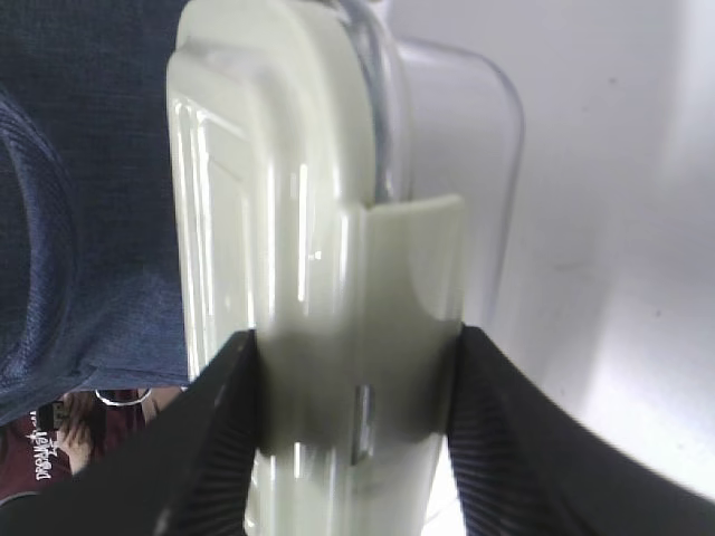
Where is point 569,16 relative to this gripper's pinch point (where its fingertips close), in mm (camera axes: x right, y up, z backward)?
(51, 80, -10)

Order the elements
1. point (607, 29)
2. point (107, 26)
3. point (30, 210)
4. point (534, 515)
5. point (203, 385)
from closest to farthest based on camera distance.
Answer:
point (534, 515), point (203, 385), point (607, 29), point (30, 210), point (107, 26)

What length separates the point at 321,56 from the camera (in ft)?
0.311

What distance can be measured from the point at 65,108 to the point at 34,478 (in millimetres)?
1795

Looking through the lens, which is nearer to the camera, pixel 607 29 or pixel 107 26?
pixel 607 29

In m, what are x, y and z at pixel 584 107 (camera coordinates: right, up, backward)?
(0.053, 0.033, -0.129)

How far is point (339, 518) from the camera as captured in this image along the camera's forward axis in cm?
11.0

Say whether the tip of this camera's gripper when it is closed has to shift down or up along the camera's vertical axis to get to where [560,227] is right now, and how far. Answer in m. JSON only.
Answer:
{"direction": "up", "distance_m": 0.031}

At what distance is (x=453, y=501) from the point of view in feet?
0.604

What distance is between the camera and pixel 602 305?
130 mm

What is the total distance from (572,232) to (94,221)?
16.9 centimetres

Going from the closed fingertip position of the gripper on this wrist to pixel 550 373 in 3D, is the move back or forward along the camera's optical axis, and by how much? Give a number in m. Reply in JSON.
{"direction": "forward", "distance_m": 0.025}

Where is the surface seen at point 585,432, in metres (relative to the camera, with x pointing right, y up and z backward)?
(0.032, -0.026, -0.077)

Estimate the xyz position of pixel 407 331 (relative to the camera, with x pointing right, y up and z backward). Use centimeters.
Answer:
(0.8, -1.5, -9.6)

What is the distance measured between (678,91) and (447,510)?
146 millimetres

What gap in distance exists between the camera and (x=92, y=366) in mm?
251

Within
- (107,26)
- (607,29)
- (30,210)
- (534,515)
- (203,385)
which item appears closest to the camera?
(534,515)

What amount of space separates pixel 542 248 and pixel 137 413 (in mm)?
1749

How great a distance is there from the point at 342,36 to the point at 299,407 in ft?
0.224

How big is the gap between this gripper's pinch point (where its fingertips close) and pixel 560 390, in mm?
59

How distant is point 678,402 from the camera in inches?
4.59

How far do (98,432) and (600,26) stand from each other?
1.782 m

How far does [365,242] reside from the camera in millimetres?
89

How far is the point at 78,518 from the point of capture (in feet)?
0.189

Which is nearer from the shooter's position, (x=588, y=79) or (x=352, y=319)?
(x=352, y=319)

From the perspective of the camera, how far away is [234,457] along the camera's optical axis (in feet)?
0.284
